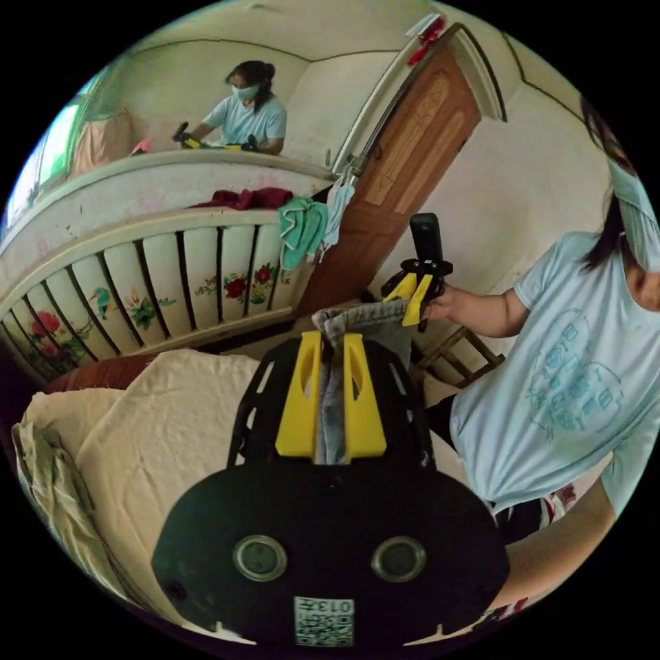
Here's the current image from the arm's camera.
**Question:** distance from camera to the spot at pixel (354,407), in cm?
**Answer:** 7.7 cm

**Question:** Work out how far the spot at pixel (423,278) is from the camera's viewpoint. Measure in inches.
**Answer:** 10.0 in

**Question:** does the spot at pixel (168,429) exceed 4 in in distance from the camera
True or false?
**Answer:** true

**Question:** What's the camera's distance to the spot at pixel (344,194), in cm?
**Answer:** 56.3 cm

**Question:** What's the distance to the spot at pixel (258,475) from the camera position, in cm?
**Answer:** 4.7 cm

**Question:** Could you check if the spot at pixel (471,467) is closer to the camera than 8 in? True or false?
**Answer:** false

